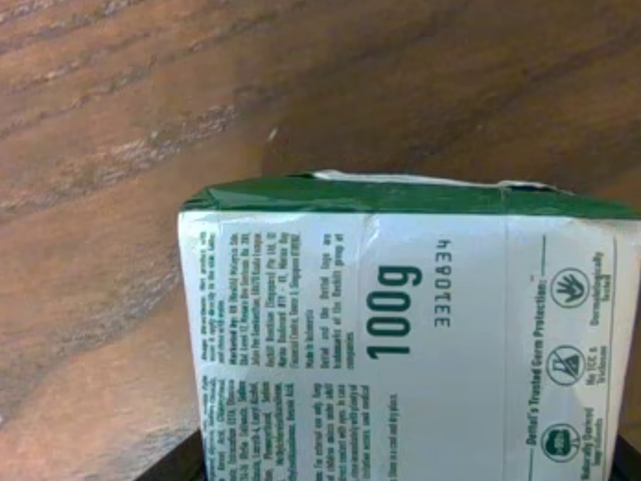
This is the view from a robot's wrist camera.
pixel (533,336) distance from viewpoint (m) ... 0.063
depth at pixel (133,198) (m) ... 0.104
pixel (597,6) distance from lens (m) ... 0.087
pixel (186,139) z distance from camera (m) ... 0.102
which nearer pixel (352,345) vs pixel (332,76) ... pixel (352,345)
